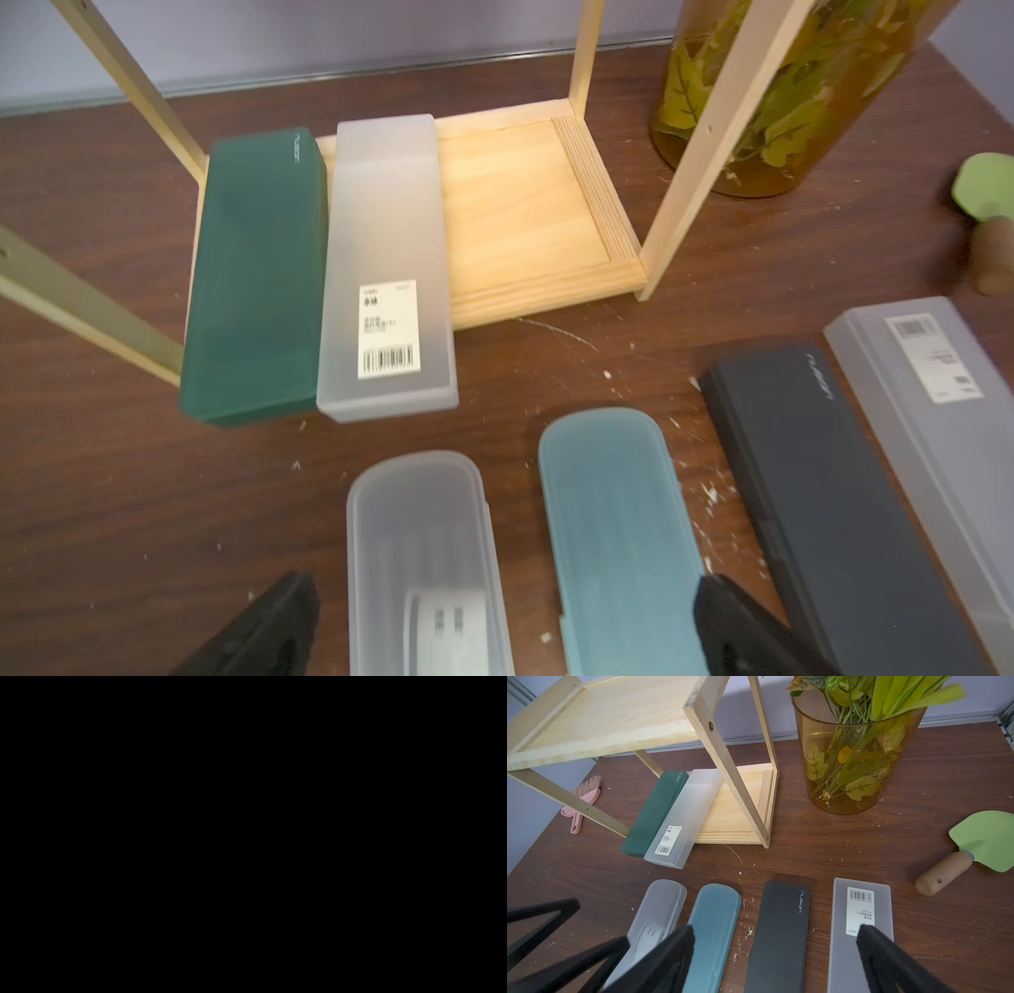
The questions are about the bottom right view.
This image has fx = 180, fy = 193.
### Estimate the straight-line distance from the gripper tips to the wooden handle at x=946, y=873. (Unit: cm)
The wooden handle at x=946, y=873 is 26.0 cm away.

